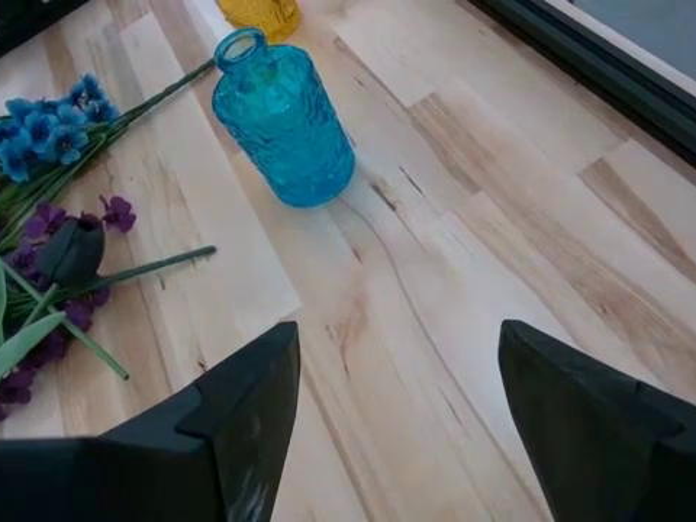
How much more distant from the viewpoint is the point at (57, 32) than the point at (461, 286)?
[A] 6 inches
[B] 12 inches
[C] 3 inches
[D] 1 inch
B
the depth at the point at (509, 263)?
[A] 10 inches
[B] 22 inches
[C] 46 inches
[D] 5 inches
A
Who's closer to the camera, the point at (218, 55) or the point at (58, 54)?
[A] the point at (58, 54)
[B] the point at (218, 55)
B
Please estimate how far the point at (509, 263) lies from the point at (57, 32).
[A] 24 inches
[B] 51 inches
A
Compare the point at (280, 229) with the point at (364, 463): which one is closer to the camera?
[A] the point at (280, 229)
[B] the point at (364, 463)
B
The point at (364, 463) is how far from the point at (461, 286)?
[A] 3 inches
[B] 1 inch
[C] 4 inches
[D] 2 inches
C
